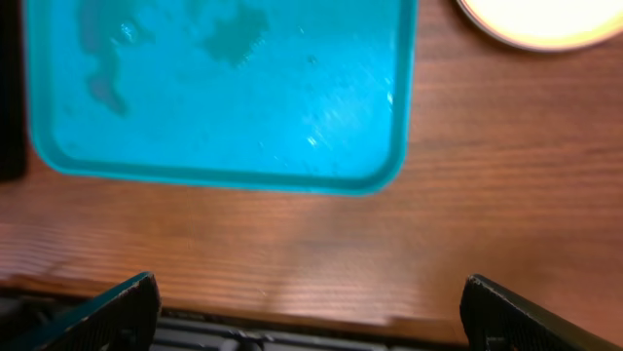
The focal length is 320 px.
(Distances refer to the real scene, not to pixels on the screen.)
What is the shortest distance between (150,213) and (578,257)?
0.440 metres

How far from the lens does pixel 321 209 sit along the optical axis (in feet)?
1.070

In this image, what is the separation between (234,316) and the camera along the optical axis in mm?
351

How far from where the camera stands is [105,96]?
35.2 centimetres

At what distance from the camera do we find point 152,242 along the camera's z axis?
362 millimetres

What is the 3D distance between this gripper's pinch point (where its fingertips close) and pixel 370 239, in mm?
236

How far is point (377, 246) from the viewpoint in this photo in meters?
0.320

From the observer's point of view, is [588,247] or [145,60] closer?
[588,247]

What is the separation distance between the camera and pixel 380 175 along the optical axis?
312 mm

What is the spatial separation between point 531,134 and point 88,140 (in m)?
0.465

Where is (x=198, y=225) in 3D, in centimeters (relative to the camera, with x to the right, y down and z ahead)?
(-12.3, 5.7, 35.1)

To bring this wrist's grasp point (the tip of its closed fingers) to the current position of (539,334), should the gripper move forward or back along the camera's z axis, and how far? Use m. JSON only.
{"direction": "back", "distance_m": 0.031}

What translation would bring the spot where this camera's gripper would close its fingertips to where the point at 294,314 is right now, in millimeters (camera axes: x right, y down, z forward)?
(-15, 116, 245)

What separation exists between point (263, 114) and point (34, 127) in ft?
0.876

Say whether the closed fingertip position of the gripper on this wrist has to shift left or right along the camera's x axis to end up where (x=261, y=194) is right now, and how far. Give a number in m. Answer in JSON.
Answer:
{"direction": "left", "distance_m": 0.050}

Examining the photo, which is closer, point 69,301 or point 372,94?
point 372,94

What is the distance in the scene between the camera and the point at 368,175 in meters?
0.316

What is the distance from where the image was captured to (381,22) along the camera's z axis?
0.992 ft

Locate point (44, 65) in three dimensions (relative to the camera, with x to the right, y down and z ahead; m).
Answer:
(-0.301, -0.123, 0.356)

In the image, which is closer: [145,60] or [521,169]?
[521,169]

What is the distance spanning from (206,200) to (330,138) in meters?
0.151

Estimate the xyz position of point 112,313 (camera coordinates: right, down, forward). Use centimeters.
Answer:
(-4.6, 3.3, 7.3)

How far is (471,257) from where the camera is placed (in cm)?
30.6

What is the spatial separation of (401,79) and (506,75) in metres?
0.095

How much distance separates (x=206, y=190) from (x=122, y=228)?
11.8cm
